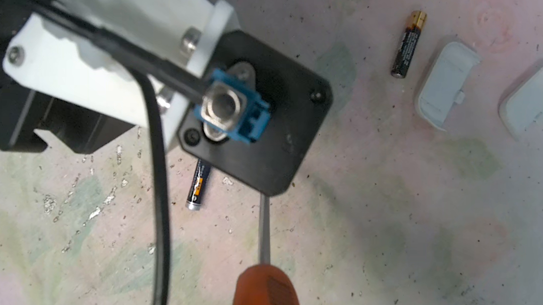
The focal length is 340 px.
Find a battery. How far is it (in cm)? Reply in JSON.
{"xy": [418, 17], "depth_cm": 23.0}
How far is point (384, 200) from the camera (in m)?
0.24
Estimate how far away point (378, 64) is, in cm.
23.7
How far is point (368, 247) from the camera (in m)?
0.24
